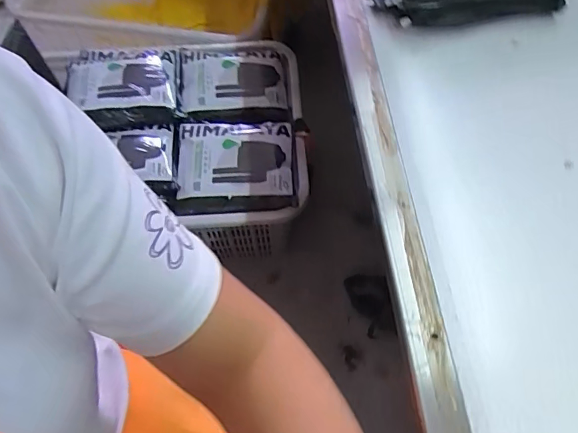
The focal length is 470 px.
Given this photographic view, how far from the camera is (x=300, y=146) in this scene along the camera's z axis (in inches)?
46.74

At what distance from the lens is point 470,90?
2.876 feet

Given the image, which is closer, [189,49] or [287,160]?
[287,160]

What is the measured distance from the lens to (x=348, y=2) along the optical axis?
809mm

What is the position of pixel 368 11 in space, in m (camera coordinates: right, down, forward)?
(0.137, -0.353, 0.812)

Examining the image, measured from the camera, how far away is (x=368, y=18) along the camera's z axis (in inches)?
32.14

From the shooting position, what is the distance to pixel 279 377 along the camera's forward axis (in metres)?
0.288

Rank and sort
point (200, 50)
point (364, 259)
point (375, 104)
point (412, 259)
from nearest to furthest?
point (412, 259) < point (375, 104) < point (200, 50) < point (364, 259)

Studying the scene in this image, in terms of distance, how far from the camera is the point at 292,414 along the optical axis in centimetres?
28.0

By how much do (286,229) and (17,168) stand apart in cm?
124.4

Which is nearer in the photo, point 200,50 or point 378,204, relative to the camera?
point 378,204

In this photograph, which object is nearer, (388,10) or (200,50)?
(388,10)

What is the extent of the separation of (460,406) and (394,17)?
0.608 m

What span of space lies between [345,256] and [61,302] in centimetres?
123.0

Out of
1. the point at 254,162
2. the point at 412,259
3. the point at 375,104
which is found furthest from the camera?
the point at 254,162

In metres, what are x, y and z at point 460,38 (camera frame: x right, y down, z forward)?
(0.297, -0.308, 0.815)

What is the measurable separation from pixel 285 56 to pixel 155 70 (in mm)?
345

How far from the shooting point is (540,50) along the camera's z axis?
825 mm

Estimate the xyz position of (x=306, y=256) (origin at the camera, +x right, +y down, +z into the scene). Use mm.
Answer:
(53, 123, 1455)

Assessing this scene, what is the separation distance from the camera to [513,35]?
0.819 m

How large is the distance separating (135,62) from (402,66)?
0.717 metres

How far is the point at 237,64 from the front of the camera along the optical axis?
1.239 meters

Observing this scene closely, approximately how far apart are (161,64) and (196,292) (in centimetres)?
108.7
